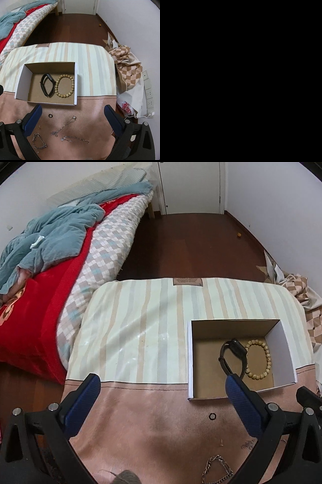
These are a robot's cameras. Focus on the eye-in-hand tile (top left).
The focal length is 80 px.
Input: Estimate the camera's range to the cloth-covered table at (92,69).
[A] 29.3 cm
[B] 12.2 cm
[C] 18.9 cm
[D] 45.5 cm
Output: A
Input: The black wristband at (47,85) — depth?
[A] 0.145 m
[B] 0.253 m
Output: B
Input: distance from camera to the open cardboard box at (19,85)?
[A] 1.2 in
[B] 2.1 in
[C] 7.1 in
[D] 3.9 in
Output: C
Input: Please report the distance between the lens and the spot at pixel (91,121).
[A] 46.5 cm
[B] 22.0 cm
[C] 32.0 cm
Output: B
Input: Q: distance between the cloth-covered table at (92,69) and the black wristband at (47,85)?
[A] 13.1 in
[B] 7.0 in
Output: B
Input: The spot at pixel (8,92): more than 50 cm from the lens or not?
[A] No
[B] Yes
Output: A
